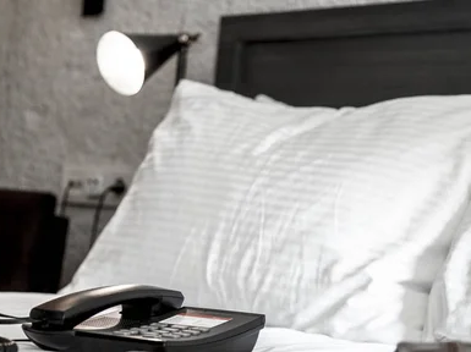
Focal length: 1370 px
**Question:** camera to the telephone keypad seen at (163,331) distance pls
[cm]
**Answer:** It's about 137.2 centimetres away.

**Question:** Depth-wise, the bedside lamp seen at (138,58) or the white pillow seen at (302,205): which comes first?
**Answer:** The white pillow is closer.

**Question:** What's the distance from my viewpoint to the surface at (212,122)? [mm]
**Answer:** It's about 1912 millimetres away.

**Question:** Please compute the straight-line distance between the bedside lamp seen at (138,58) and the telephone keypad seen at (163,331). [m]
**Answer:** It comes to 0.966 metres.

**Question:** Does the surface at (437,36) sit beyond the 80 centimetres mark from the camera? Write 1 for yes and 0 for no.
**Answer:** 1

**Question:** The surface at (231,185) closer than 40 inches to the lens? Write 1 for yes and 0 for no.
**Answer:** 0

